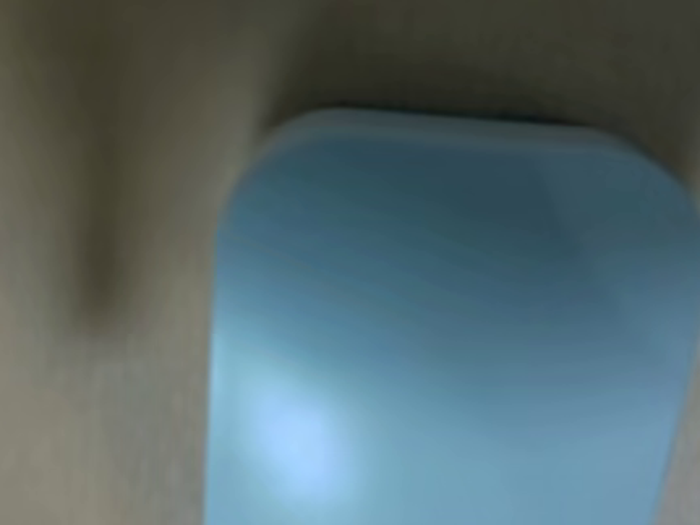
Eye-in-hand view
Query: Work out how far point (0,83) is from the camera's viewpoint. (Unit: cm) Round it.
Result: 12 cm
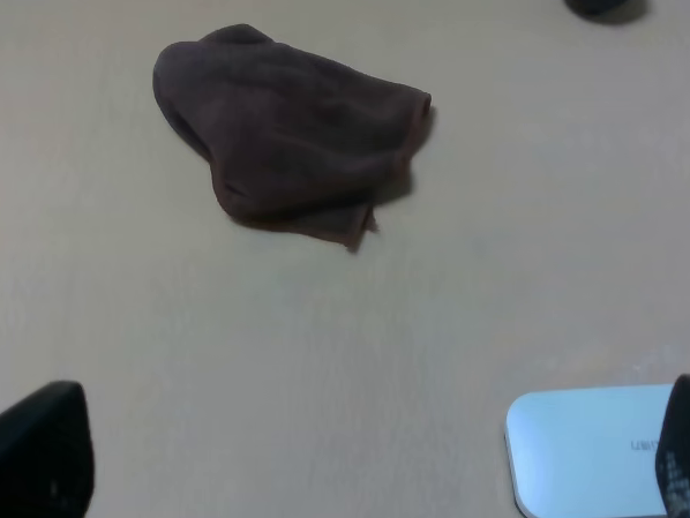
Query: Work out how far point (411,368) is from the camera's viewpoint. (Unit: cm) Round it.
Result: 38 cm
